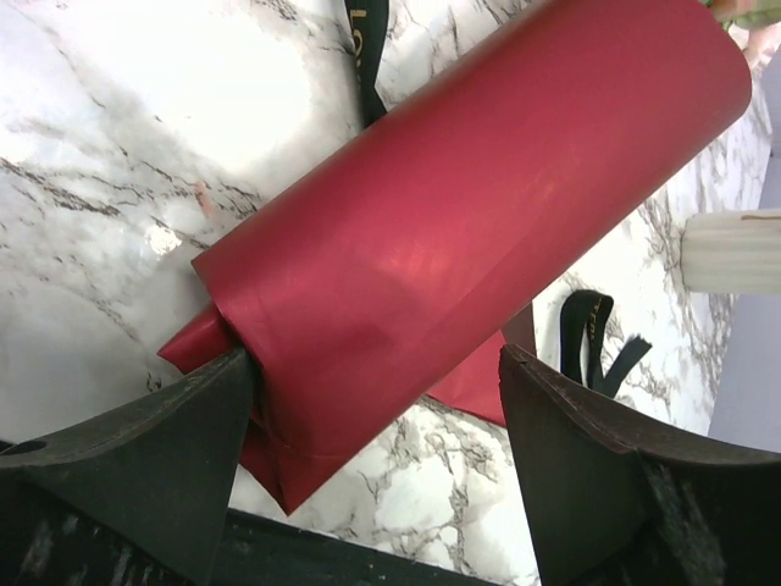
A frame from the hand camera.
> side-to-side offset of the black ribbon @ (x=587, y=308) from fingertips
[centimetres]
right by 13.7 centimetres
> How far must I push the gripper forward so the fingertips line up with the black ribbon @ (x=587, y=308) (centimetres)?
11.7 centimetres
